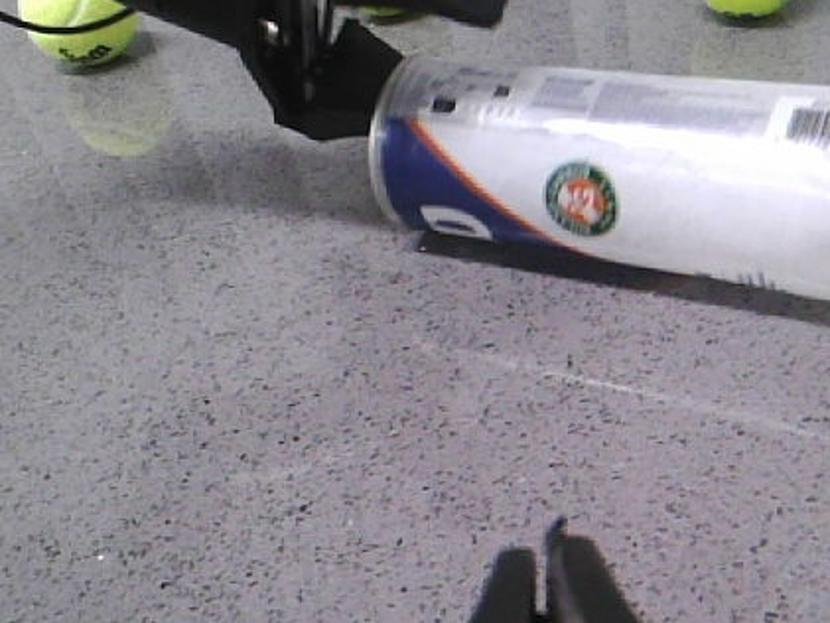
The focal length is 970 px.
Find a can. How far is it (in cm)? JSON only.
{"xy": [787, 186], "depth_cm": 32.3}
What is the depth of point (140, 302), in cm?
41.8
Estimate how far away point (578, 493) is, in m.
0.308
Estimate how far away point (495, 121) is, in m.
0.364
